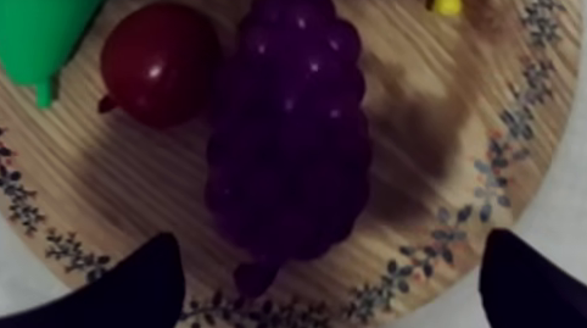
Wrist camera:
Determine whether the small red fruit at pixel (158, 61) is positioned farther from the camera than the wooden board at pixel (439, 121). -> No.
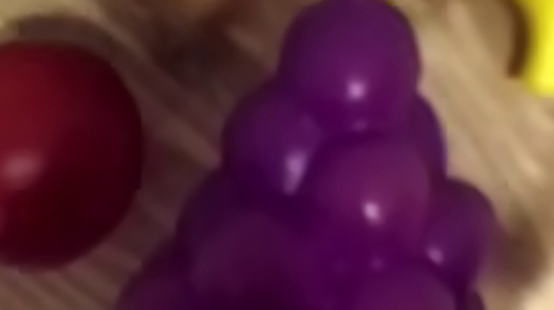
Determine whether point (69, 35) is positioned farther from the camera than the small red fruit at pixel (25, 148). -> Yes.
